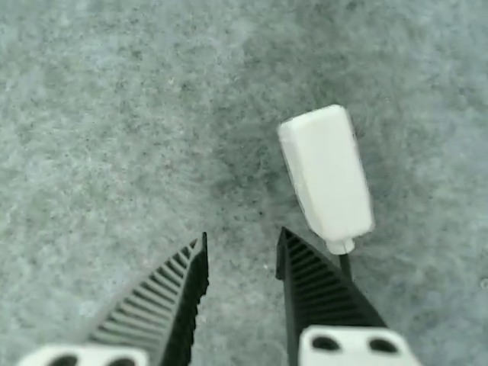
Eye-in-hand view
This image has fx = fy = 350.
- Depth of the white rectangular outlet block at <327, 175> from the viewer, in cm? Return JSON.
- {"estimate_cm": 11.7}
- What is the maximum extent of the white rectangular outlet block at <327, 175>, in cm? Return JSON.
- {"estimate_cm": 5.4}
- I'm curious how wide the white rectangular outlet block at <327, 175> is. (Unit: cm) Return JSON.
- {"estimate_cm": 2.4}
